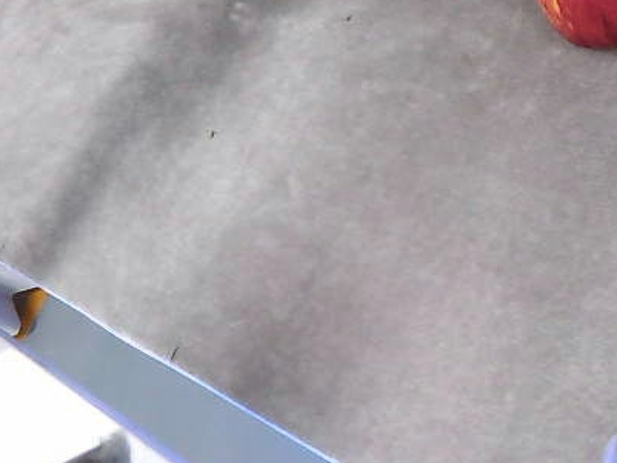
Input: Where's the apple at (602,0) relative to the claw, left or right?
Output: right
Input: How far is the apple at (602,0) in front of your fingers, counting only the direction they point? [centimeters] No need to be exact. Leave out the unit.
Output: 24
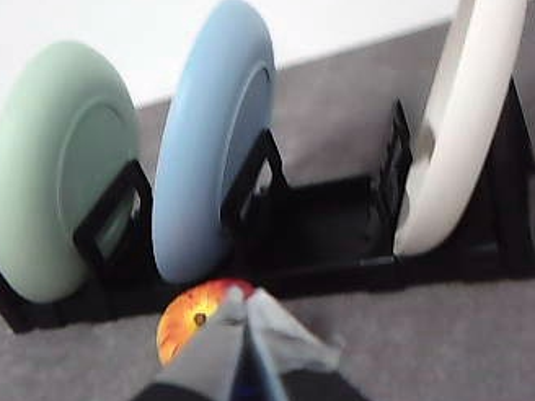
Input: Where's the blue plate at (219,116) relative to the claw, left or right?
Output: left
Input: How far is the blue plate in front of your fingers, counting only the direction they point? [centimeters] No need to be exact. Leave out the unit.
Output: 29
